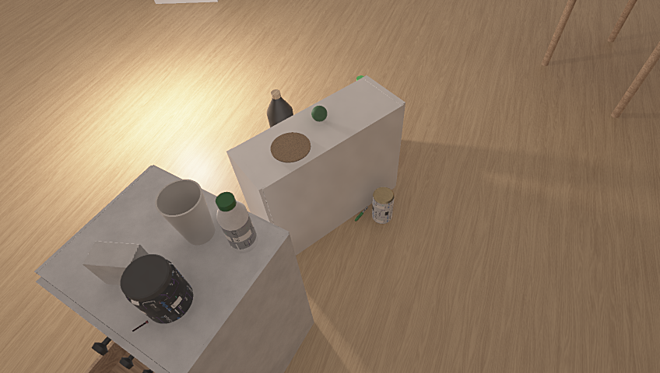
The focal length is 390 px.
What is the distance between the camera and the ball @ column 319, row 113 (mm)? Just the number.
1027
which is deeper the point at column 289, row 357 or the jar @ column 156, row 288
point at column 289, row 357
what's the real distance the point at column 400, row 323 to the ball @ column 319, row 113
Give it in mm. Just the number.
616
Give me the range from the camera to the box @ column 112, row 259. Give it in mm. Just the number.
624
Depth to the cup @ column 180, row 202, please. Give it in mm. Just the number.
701
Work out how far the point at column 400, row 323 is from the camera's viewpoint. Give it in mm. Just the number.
1087
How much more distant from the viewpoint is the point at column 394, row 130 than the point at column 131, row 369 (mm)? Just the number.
180
